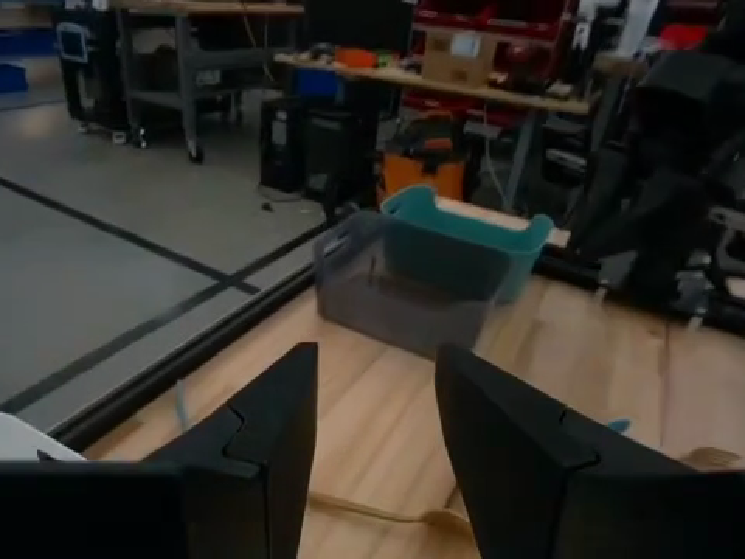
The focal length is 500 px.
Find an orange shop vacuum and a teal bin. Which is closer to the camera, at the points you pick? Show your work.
Orange shop vacuum: pixel (422, 152), depth ≈ 259.2 cm
Teal bin: pixel (416, 202), depth ≈ 72.3 cm
Comparison: 72.3 < 259.2
Answer: teal bin
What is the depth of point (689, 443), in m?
0.437
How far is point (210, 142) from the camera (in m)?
3.905
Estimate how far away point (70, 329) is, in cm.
181.5
